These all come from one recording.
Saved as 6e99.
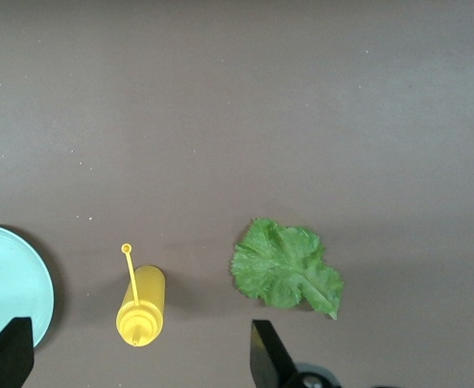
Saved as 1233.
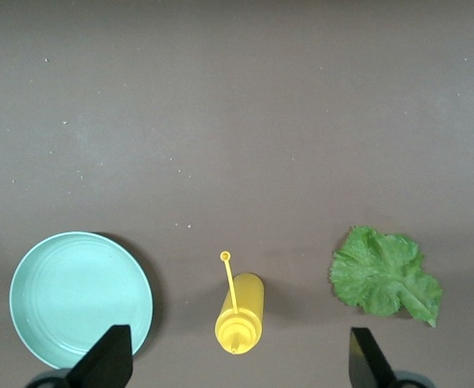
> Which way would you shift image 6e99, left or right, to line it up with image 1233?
right
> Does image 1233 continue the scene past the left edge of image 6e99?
yes
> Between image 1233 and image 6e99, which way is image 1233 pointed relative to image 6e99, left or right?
left
